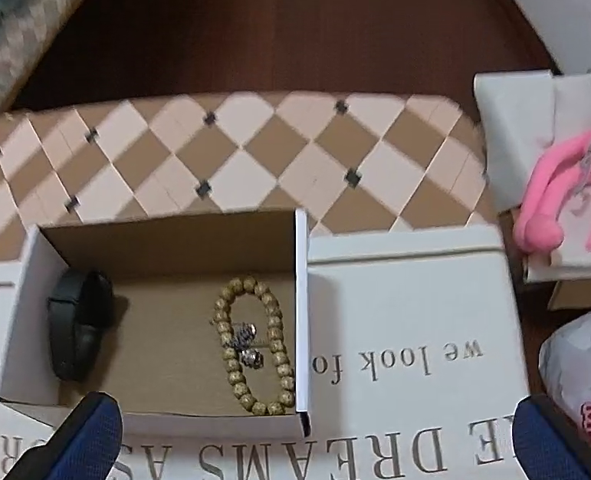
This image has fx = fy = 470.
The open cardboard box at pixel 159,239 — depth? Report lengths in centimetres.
29.5 cm.
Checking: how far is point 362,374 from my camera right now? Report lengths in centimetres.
29.1 cm.
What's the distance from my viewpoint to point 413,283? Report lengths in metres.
0.324 m.
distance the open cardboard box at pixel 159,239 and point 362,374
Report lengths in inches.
6.1 in.
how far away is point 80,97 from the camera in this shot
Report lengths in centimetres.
118.1 cm.
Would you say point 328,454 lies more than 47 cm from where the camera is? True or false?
False.
